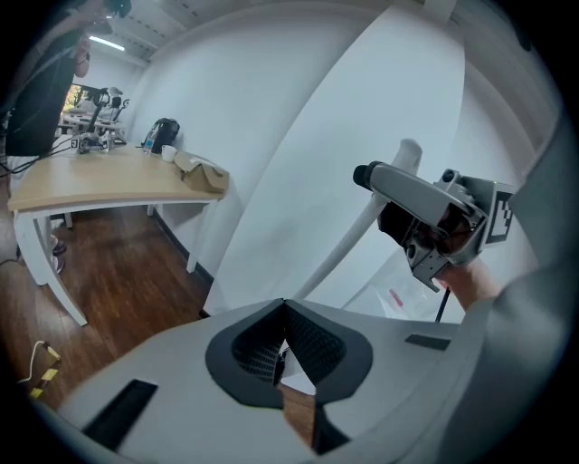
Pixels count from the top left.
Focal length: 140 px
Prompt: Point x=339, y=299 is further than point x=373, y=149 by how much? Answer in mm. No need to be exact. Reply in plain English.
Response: I'd say 349mm.

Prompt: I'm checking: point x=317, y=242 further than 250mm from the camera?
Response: yes

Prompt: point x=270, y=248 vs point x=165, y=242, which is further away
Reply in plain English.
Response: Looks like point x=165, y=242.

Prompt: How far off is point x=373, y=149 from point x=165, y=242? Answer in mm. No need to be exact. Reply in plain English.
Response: Close to 1669mm.

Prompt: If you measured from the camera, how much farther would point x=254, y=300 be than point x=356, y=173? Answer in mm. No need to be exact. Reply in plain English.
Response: Point x=254, y=300 sits 444mm further back.

